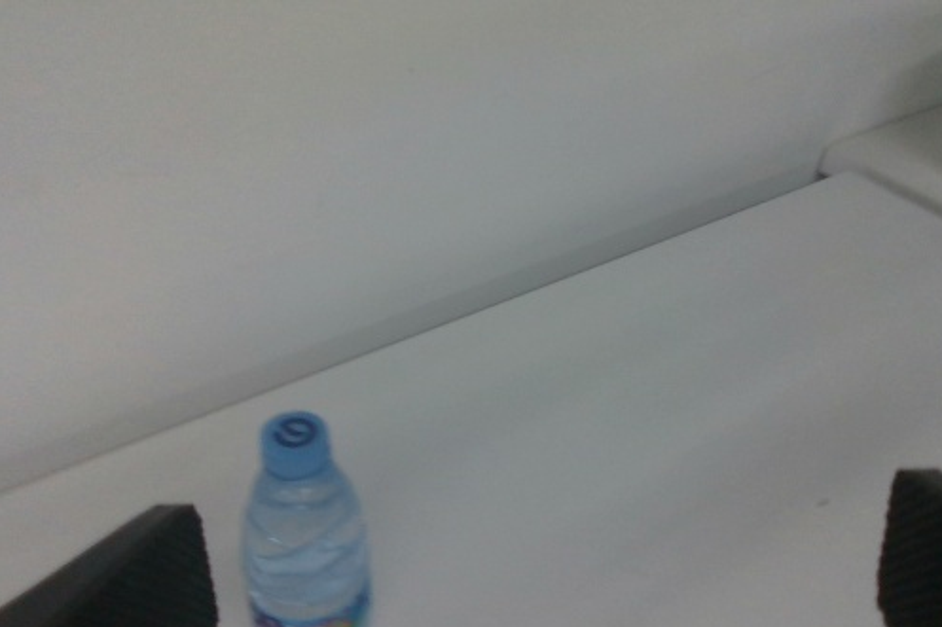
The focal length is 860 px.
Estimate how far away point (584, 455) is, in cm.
62.7
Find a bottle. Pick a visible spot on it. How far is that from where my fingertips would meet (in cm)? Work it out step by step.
Where the fingertips would meet: at (539, 564), depth ~ 11.9 cm
Bottle: at (306, 552), depth ~ 42.5 cm
Ahead = object depth - fingertip depth = 42.5 - 11.9 = 30.6 cm
Right of the fingertips ~ -10.5 cm
Down from the fingertips ~ 7.4 cm
Total distance = sqrt(ahead**2 + right**2 + down**2) = sqrt(30.6**2 + (-10.5)**2 + 7.4**2) = 33.2 cm
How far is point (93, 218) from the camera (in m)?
0.56
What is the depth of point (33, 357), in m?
0.59
